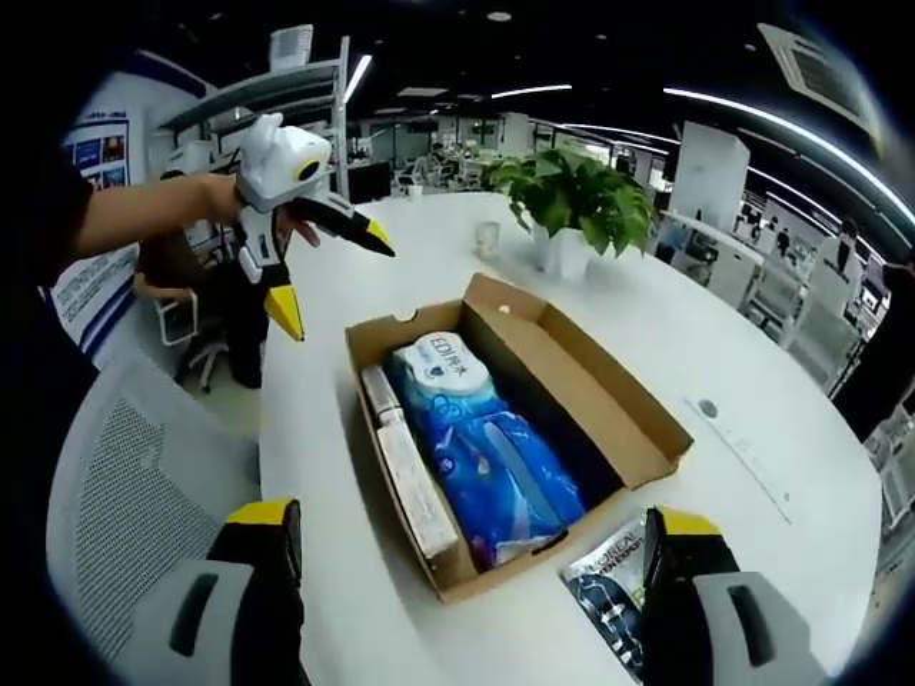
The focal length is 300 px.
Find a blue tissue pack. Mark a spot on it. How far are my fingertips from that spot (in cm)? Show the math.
Where the fingertips would meet: at (497, 491), depth ≈ 12.8 cm
Blue tissue pack: at (509, 492), depth ≈ 21.9 cm
Ahead = object depth - fingertip depth = 21.9 - 12.8 = 9.1 cm
Right of the fingertips ≈ 1.8 cm
Down from the fingertips ≈ 4.1 cm
Total distance = √(ahead² + right² + down²) = √(9.1² + 1.8² + 4.1²) = 10.1 cm
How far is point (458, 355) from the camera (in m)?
0.335
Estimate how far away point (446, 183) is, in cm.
458.6
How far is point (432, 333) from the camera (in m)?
0.374
